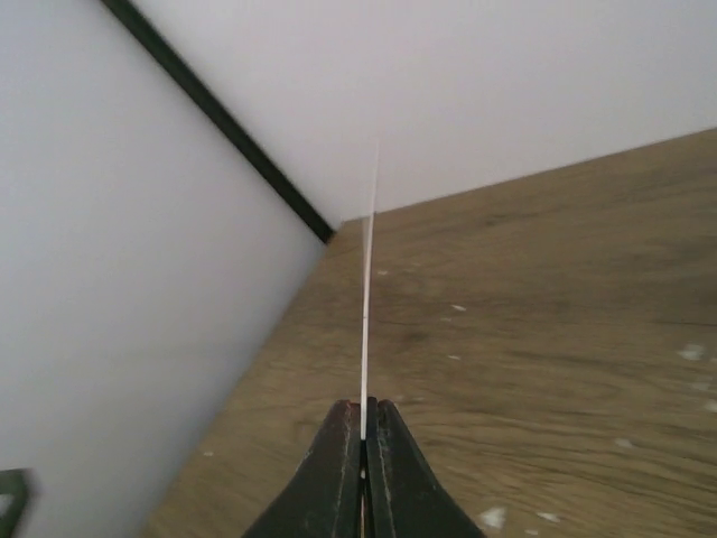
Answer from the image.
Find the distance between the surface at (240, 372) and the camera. roughly 0.803 metres
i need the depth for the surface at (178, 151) roughly 0.759 metres
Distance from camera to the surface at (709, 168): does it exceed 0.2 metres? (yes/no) yes
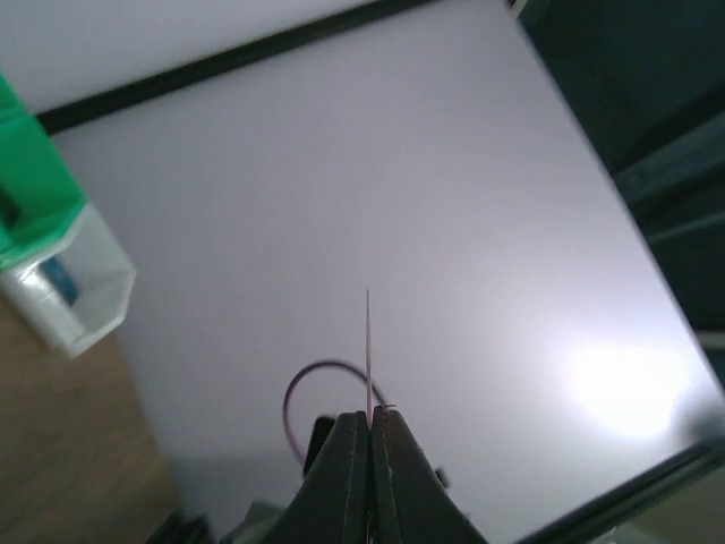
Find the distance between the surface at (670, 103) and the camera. roughly 2.159 metres
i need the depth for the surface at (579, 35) roughly 2.389 metres
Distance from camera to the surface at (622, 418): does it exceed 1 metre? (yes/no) no
